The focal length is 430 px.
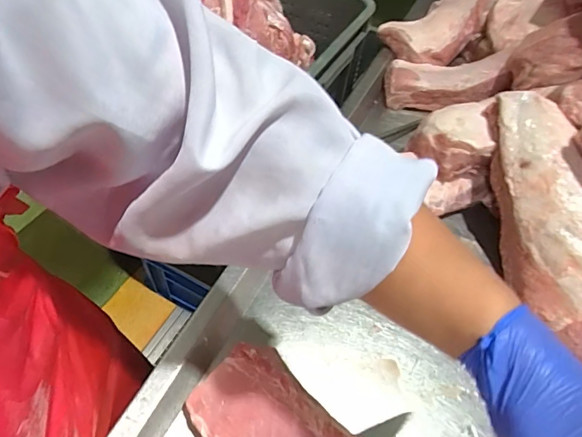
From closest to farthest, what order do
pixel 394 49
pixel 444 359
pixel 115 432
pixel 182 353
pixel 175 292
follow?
1. pixel 115 432
2. pixel 182 353
3. pixel 444 359
4. pixel 394 49
5. pixel 175 292

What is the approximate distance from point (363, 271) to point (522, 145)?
20.54 inches

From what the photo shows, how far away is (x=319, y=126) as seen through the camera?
0.257 metres

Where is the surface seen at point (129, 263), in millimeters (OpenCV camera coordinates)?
(-564, 158, 1510)

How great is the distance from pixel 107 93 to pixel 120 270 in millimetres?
1410

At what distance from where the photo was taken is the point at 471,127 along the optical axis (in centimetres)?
68.0

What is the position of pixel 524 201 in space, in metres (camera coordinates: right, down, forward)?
(0.336, -0.025, 0.620)

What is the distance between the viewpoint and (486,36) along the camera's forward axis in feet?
3.348

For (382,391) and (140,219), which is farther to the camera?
(382,391)

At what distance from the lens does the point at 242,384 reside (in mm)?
471

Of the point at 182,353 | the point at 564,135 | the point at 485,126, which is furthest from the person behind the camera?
the point at 485,126

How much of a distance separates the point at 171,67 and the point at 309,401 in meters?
0.362

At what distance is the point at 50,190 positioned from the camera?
0.313 meters

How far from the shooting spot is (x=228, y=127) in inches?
10.07

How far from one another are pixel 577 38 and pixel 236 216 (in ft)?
2.602

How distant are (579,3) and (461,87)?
275mm

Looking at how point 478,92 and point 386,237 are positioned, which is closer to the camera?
point 386,237

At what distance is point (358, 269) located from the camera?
24.3cm

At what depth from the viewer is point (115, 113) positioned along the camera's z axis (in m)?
0.215

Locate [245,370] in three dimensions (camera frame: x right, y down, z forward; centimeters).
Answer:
(-5.0, 16.9, 48.1)

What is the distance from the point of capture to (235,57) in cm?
26.9

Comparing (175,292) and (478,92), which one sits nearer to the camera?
(478,92)

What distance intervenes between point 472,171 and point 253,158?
1.766 feet
